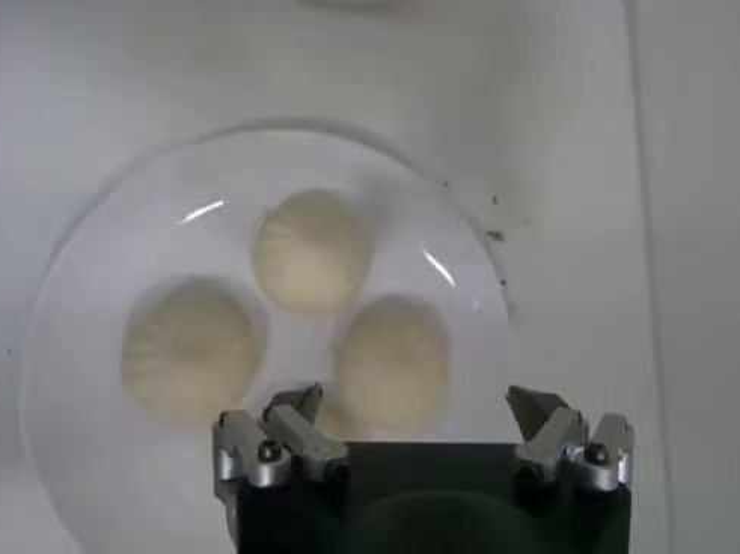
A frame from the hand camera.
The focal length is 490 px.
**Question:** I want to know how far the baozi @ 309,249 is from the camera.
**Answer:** 33.7 cm.

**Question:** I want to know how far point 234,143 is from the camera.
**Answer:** 31.7 cm.

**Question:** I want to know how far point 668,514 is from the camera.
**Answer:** 37.6 cm.

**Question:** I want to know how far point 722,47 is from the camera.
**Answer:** 41.1 cm.

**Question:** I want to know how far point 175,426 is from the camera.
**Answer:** 31.6 cm.

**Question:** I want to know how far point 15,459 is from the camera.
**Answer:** 30.2 cm.

